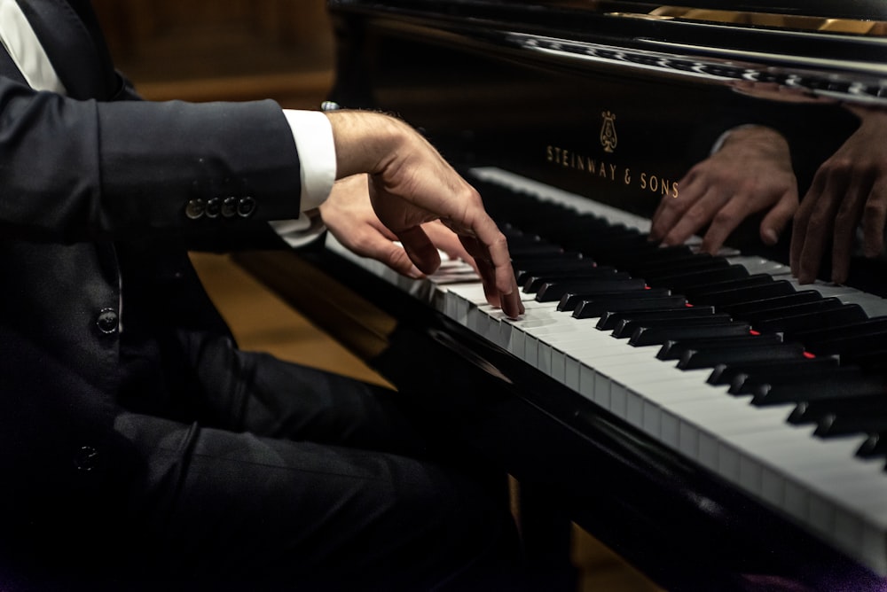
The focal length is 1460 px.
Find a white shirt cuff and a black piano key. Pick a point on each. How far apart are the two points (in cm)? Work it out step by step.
White shirt cuff: at (313, 155), depth ≈ 93.9 cm
Black piano key: at (740, 354), depth ≈ 93.4 cm
Difference in the image plane ≈ 30.2 cm
Depth difference = 93.9 − 93.4 = 0.5 cm
Total distance = √(difference in the image plane² + depth difference²) = √(30.2² + 0.5²) = 30.2 cm
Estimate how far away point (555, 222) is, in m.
1.246
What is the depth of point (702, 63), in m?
1.029
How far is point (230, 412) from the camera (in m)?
1.272
